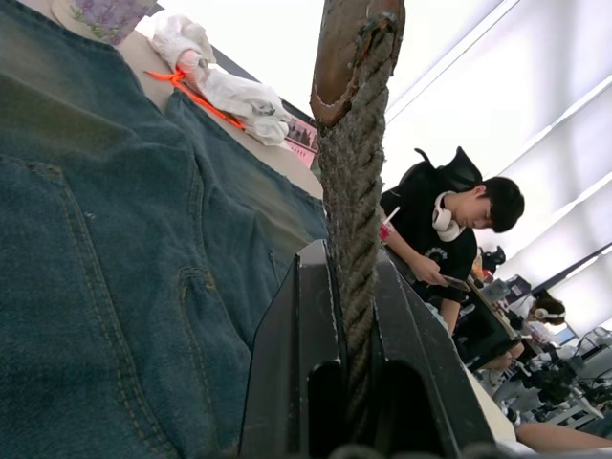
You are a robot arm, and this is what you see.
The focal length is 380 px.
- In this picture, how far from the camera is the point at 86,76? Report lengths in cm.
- It's 31.4 cm away.
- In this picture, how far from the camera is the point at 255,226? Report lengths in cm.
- It's 35.4 cm away.
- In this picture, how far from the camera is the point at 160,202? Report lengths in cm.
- It's 26.7 cm away.
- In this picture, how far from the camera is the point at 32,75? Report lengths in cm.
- It's 25.9 cm away.
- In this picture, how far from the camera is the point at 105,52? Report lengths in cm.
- It's 36.5 cm away.
